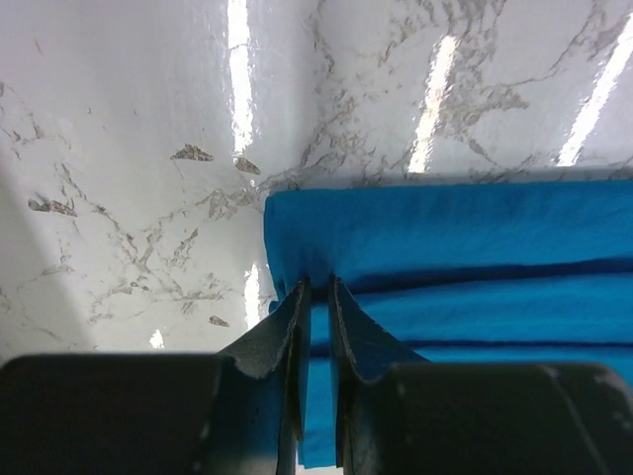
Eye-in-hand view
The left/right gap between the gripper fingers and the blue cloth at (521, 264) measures 0.082 m right.
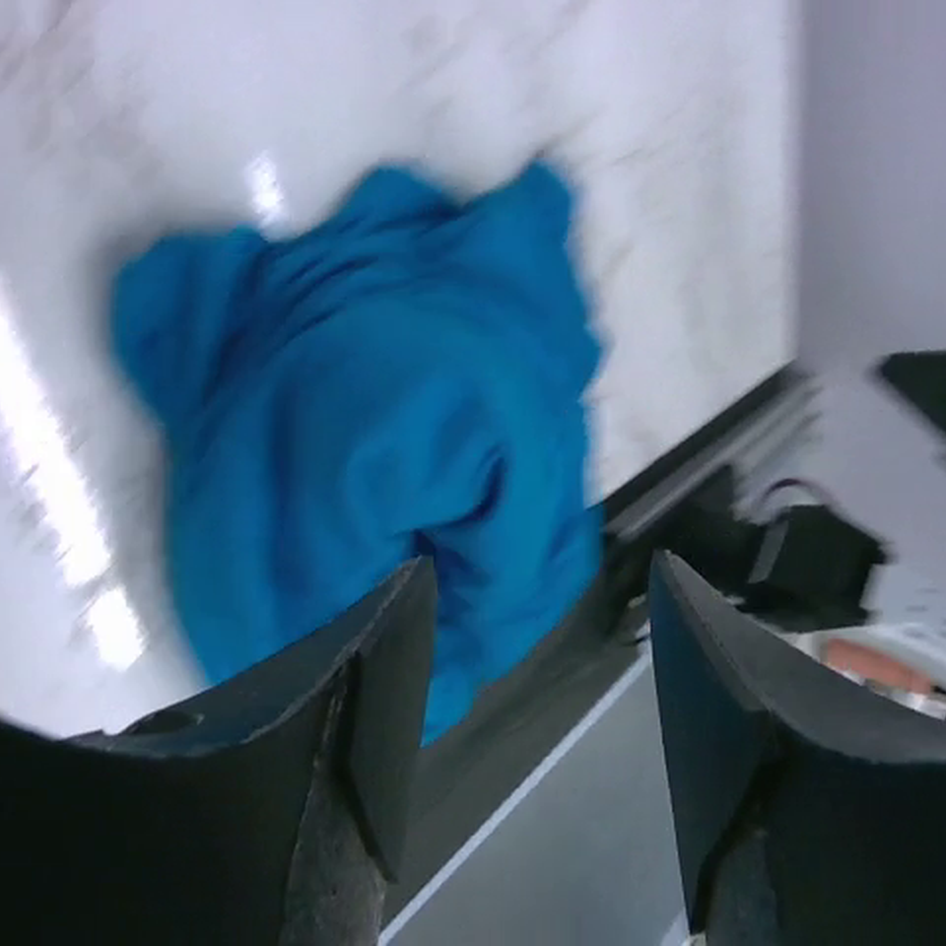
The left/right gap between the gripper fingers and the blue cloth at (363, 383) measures 0.059 m left.
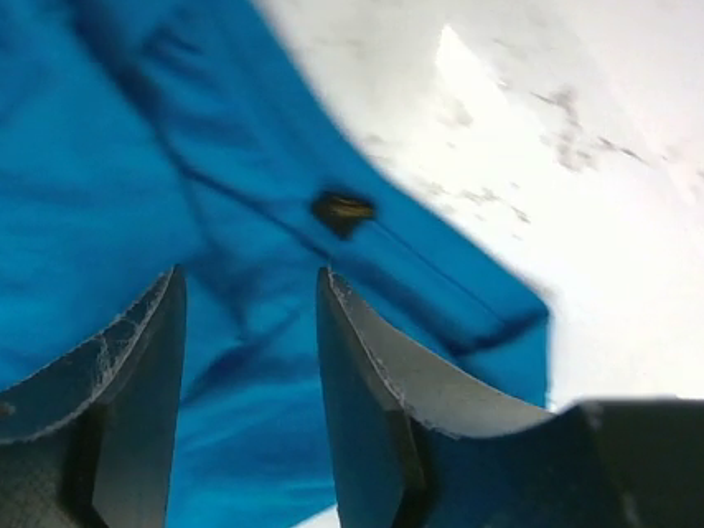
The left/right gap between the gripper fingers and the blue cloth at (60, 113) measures 0.058 m left.
